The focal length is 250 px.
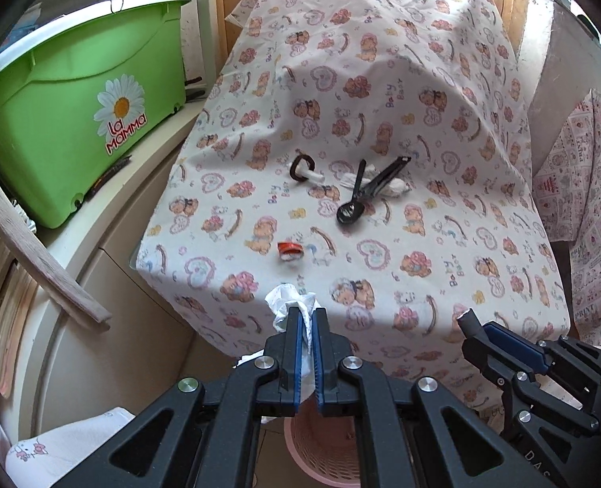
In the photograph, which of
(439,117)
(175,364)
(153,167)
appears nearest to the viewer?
(439,117)

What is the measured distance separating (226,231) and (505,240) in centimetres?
34.7

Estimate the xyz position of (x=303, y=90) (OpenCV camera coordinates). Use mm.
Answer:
(4, -198, 270)

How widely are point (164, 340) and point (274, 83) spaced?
1.693 feet

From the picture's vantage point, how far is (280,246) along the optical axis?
0.693 feet

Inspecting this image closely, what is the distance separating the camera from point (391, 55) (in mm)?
212

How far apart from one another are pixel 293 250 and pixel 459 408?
17.2cm

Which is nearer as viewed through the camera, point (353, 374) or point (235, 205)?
point (353, 374)

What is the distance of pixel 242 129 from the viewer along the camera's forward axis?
302mm

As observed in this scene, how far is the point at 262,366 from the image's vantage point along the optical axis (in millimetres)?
76

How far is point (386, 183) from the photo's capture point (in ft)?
0.880

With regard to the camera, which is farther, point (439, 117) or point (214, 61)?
point (214, 61)

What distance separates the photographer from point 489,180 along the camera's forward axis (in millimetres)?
292

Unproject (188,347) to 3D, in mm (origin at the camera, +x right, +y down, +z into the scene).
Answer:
(-292, 268, 549)

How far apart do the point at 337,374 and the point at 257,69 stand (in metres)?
0.397

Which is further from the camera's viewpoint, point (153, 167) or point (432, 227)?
point (153, 167)

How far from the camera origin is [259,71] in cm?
30.3

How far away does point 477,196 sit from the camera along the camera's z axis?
0.288m

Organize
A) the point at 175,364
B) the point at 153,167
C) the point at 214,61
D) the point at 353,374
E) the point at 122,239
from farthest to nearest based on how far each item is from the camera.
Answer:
1. the point at 175,364
2. the point at 214,61
3. the point at 153,167
4. the point at 122,239
5. the point at 353,374

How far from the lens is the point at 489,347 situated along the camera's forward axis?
9.8cm

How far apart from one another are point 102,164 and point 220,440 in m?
0.399

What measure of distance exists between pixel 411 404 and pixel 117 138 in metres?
0.448

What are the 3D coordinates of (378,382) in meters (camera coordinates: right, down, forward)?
(0.024, 0.043, 0.065)
